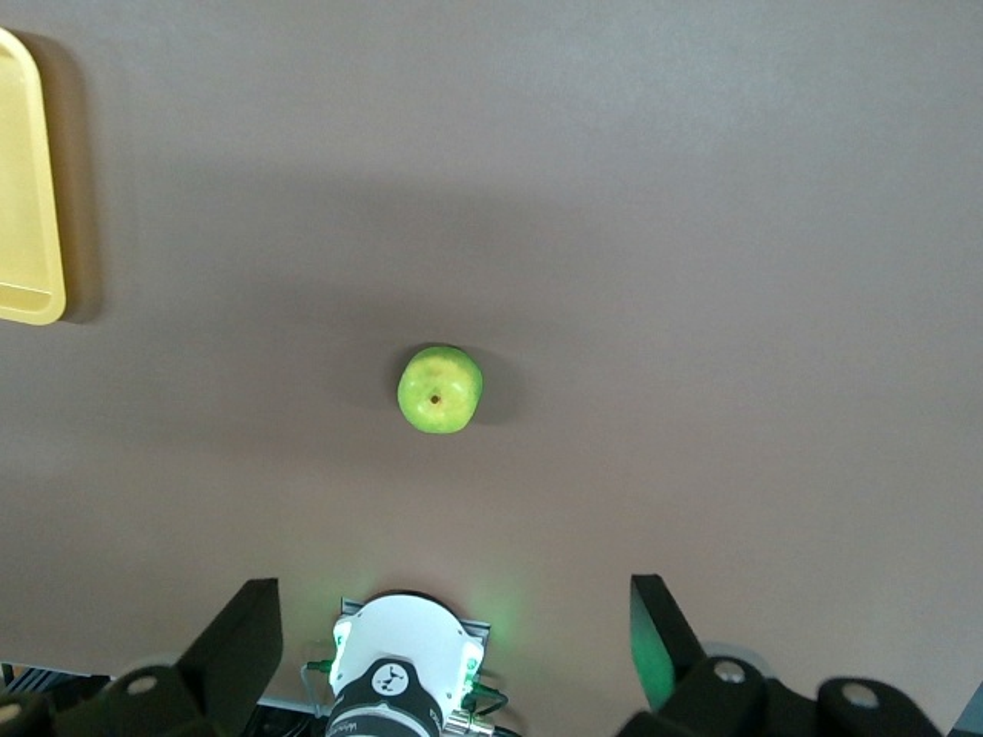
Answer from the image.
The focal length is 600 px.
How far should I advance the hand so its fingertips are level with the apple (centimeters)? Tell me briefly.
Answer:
Approximately 37.7 cm.
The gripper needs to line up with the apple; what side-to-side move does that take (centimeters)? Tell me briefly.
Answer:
Just about 3.4 cm to the left.
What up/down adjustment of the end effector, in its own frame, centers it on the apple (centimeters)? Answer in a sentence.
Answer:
Go 0.5 cm up.
